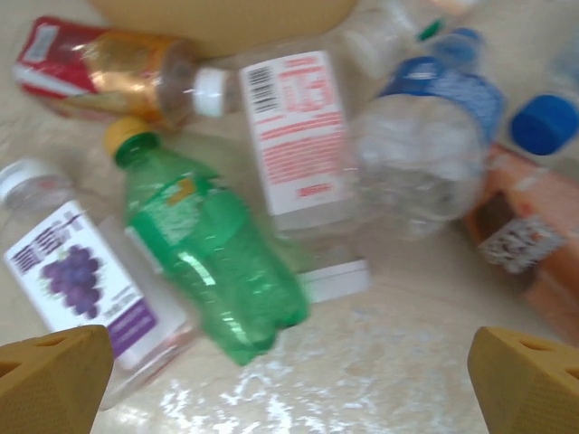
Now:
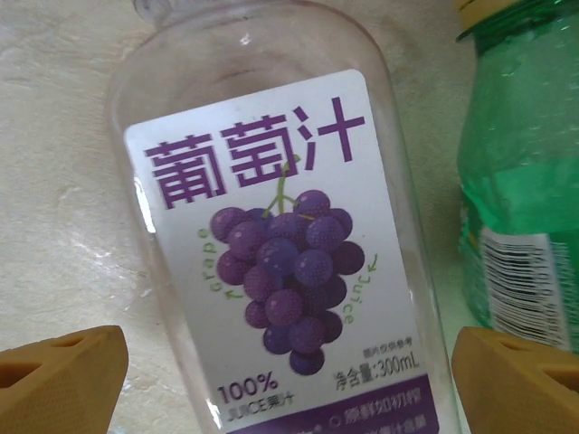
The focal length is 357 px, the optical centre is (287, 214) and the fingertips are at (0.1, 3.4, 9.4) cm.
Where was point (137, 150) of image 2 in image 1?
[8, 260]
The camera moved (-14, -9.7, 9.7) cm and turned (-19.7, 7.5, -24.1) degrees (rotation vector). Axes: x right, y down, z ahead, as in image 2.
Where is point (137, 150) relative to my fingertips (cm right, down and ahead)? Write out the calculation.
Same point in image 1: (8, 260)
Lens distortion: small
Without the rotation = (8, 260) rotated by (19.7, -7.5, 24.1) degrees = (-68, -20)
Shift in x = -68 - 137 = -205 px
Pixels from centre = -68 - 287 = -355 px
Depth = (focal length * move right - pixels from centre * move ahead) / shift = (357 * (-14) - (-355) * 9.7) / (-205) = (-4998 - (-3443.5)) / (-205) = -1554.5 / (-205) = 7.6 cm
Right of the camera = (x - centre x) * depth / focal length = (137 - 287) * 7.6 / 357 = -3.2 cm
Down from the camera = (y - centre y) * depth / focal length = (150 - 214) * 7.6 / 357 = -1.4 cm
From the fingertips = (right, down, depth) - fingertips = (-3.2, -1.4, 7.6) - (0.1, 3.4, 9.4) = (-3.3, -4.8, -1.8) cm
Between the fingers? no
